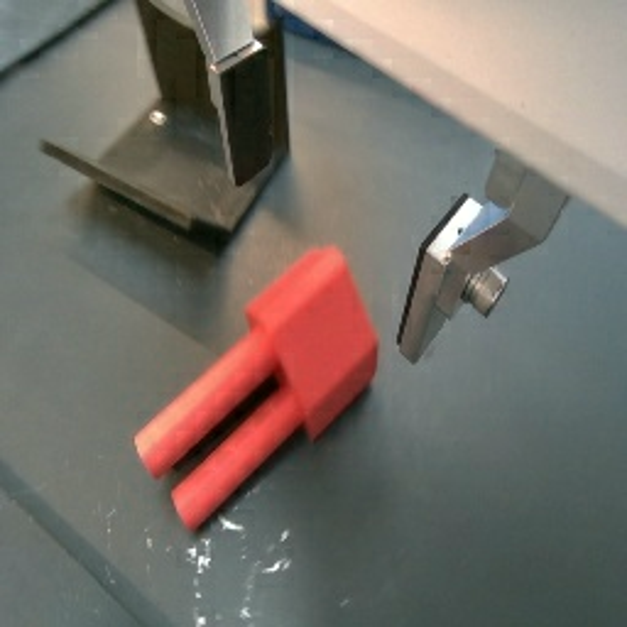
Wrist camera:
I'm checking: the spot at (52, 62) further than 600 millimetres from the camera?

nope

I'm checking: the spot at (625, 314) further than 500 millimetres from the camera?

nope

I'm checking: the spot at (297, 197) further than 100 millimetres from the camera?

yep

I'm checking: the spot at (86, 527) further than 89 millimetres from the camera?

yep

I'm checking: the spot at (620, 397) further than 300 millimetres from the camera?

nope

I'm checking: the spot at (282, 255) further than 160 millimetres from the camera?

yep

